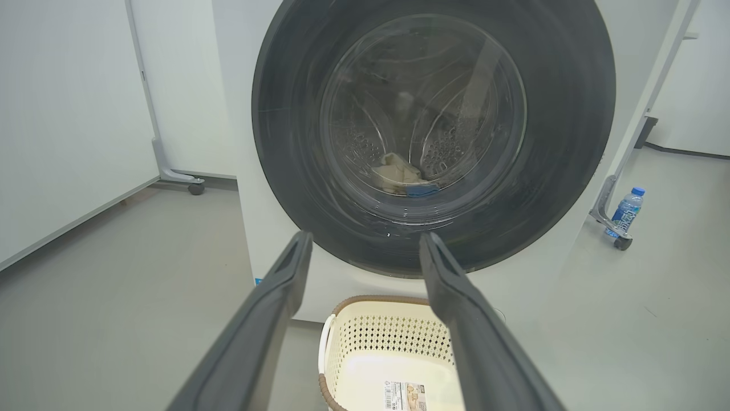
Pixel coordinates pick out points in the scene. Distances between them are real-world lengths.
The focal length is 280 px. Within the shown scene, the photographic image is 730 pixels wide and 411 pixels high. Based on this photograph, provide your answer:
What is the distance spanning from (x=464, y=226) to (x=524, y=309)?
0.251 metres

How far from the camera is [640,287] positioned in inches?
32.63

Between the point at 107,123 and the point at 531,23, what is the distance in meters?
1.222

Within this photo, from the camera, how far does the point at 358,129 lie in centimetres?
47.3

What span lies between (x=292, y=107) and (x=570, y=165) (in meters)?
0.393

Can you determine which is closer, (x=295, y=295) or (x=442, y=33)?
(x=295, y=295)

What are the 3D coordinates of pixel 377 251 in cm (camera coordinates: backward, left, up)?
(-47.1, -2.1, -9.0)

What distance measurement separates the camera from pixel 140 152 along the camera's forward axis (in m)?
1.059

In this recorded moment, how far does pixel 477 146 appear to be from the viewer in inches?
18.10

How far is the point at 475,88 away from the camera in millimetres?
412

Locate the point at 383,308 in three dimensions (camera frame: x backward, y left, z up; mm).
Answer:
(-558, -37, -221)

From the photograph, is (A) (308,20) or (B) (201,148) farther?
(B) (201,148)

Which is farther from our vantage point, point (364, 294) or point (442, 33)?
point (364, 294)

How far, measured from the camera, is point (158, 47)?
964 millimetres

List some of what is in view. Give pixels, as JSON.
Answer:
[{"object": "clothes", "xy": [400, 170]}]

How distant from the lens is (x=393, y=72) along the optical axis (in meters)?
0.417

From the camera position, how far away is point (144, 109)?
3.431 feet

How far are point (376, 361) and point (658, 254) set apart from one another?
115.7 centimetres
